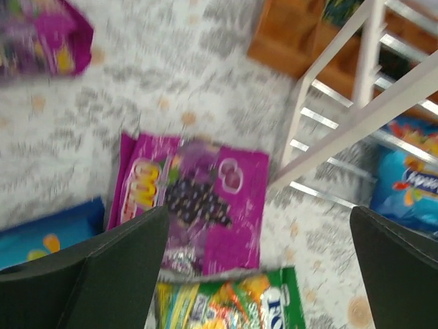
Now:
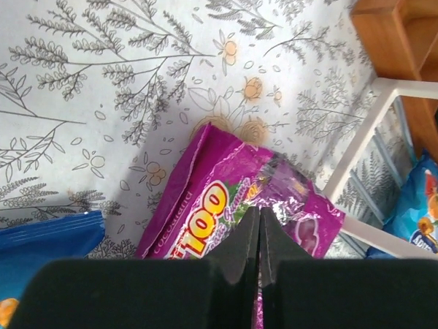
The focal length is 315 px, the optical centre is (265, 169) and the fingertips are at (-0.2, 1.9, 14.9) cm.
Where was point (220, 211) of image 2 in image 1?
[159, 176]
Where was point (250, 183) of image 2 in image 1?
[172, 157]
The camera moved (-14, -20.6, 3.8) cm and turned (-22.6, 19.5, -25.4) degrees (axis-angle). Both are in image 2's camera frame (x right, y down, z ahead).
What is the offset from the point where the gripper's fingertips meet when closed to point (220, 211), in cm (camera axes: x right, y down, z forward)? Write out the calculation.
Same point in image 1: (159, 176)
Lens distortion: small
Corrected for the turn = (159, 176) rotated by (22.6, -19.5, 25.4) degrees = (41, -58)
Disparity in y = -58 - 211 = -269 px
Pixels from centre = -58 - 169 = -227 px
Depth = (focal length · move down - pixels from centre · move ahead) / disparity = (315 · (-20.6) - (-227) · 3.8) / (-269) = (-6489 - (-862.6)) / (-269) = -5626.4 / (-269) = 20.9 cm
Right of the camera = (x - centre x) · depth / focal length = (220 - 265) · 20.9 / 315 = -3.0 cm
Down from the camera = (y - centre y) · depth / focal length = (211 - 169) · 20.9 / 315 = 2.8 cm
From the fingertips = (right, down, depth) - fingertips = (-3.0, 2.8, 20.9) - (-0.2, 1.9, 14.9) = (-2.8, 0.9, 6.0) cm
Would closing now pinch that exact spot? no
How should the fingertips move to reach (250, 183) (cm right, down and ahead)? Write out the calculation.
Same point in image 1: (172, 157)
Lens distortion: small
Corrected for the turn = (172, 157) rotated by (22.6, -19.5, 25.4) degrees = (68, -74)
Disparity in y = -74 - 183 = -257 px
Pixels from centre = -74 - 169 = -243 px
Depth = (focal length · move down - pixels from centre · move ahead) / disparity = (315 · (-20.6) - (-243) · 3.8) / (-257) = (-6489 - (-923.4)) / (-257) = -5565.6 / (-257) = 21.7 cm
Right of the camera = (x - centre x) · depth / focal length = (250 - 265) · 21.7 / 315 = -1.0 cm
Down from the camera = (y - centre y) · depth / focal length = (183 - 169) · 21.7 / 315 = 1.0 cm
From the fingertips = (right, down, depth) - fingertips = (-1.0, 1.0, 21.7) - (-0.2, 1.9, 14.9) = (-0.8, -0.9, 6.8) cm
Would closing now pinch that exact spot? no
